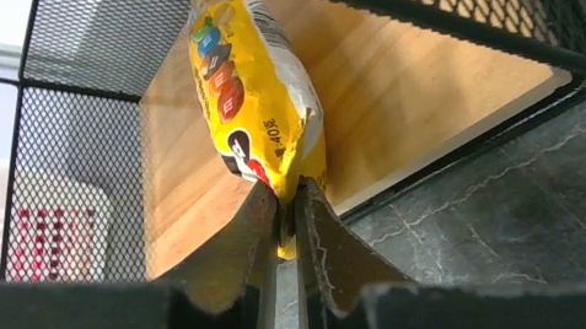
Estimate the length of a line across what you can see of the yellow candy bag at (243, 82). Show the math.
True span ≈ 3.4 cm
Edges: (200, 96), (301, 64)
Apparent span = √((301 - 200)² + (96 - 64)²) = 106 px
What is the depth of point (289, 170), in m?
0.139
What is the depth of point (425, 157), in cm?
14.2
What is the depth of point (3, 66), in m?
0.803
